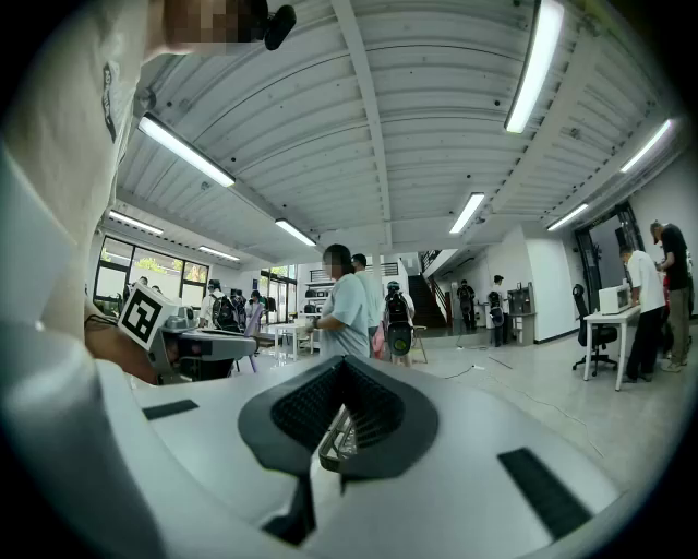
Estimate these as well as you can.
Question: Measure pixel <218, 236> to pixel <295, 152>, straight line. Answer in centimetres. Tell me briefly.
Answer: My estimate is 302 cm.

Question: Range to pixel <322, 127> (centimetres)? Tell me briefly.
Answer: 132 cm or so.

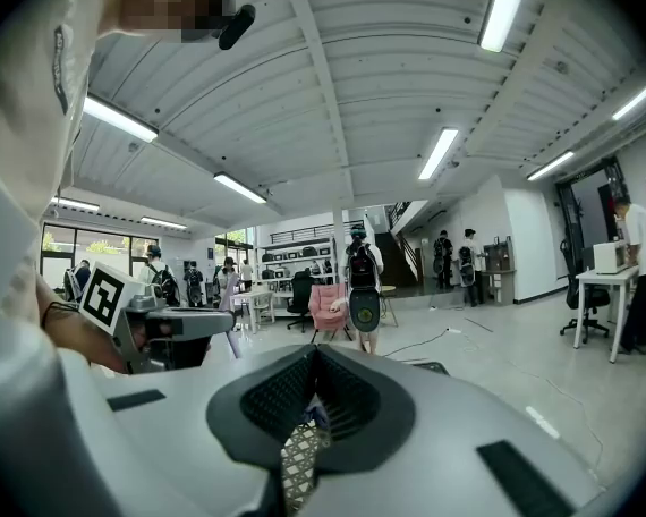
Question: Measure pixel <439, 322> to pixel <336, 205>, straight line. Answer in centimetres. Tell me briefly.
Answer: My estimate is 334 cm.

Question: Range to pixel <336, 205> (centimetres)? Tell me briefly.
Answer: 410 cm or so.

